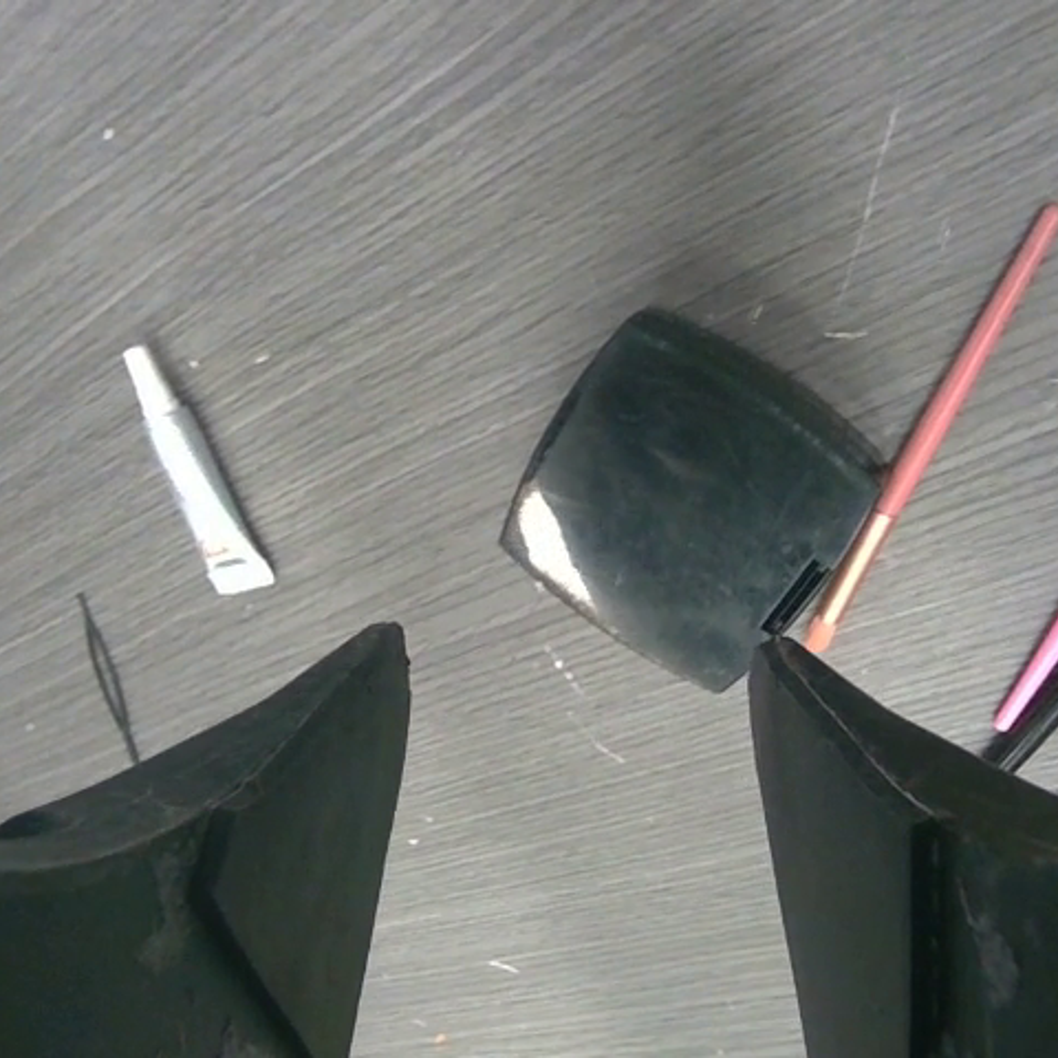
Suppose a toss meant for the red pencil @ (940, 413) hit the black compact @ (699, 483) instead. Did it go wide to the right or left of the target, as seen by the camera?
left

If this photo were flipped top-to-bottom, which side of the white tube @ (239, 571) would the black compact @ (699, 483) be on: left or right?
right

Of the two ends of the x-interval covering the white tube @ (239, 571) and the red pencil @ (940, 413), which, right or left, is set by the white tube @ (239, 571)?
left

